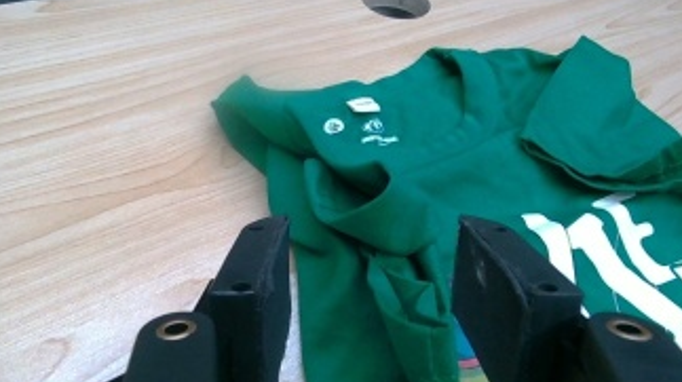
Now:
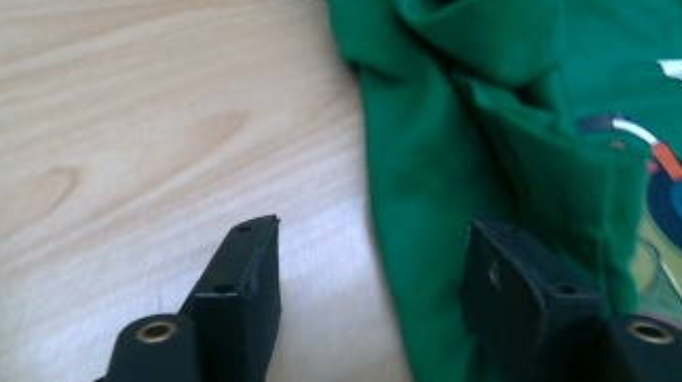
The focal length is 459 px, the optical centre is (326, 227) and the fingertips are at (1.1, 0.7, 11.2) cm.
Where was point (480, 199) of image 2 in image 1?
[381, 351]
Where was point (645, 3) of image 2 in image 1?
[508, 172]
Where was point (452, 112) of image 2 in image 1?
[356, 280]
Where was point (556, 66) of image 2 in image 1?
[432, 241]
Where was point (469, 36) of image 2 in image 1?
[363, 230]
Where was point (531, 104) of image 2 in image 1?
[418, 269]
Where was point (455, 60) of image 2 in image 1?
[359, 241]
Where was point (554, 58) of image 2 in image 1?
[430, 236]
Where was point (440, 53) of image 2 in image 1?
[347, 237]
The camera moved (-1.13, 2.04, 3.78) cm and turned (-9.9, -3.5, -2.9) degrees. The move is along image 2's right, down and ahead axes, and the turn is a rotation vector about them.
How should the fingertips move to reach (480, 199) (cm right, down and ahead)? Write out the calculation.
Same point in image 1: (381, 351)
Lens distortion: small
Corrected for the turn = (381, 351) rotated by (9.9, 3.5, 2.9) degrees = (403, 273)
Disparity in x = 403 - 480 = -77 px
Pixels from centre = 403 - 326 = 77 px
Depth = (focal length · move right - pixels from centre · move ahead) / disparity = (459 · (-1.13) - 77 · 3.78) / (-77) = (-518.67 - 291.06) / (-77) = -809.73 / (-77) = 10.5 cm
Right of the camera = (x - centre x) · depth / focal length = (480 - 326) · 10.5 / 459 = 3.5 cm
Down from the camera = (y - centre y) · depth / focal length = (199 - 227) · 10.5 / 459 = -0.6 cm
From the fingertips = (right, down, depth) - fingertips = (3.5, -0.6, 10.5) - (1.1, 0.7, 11.2) = (2.4, -1.3, -0.7) cm
Between the fingers? maybe
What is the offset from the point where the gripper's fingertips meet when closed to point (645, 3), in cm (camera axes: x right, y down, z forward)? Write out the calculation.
Same point in image 1: (508, 172)
Lens distortion: small
Corrected for the turn = (508, 172) rotated by (9.9, 3.5, 2.9) degrees = (553, 97)
Disparity in y = 97 - 3 = 94 px
Pixels from centre = 97 - 227 = -130 px
Depth = (focal length · move down - pixels from centre · move ahead) / disparity = (459 · 2.04 - (-130) · 3.78) / 94 = (936.36 - (-491.4)) / 94 = 1427.76 / 94 = 15.2 cm
Right of the camera ≈ 10.7 cm
Down from the camera ≈ -7.5 cm
From the fingertips = (right, down, depth) - fingertips = (10.7, -7.5, 15.2) - (1.1, 0.7, 11.2) = (9.6, -8.2, 4.0) cm
Between the fingers? no
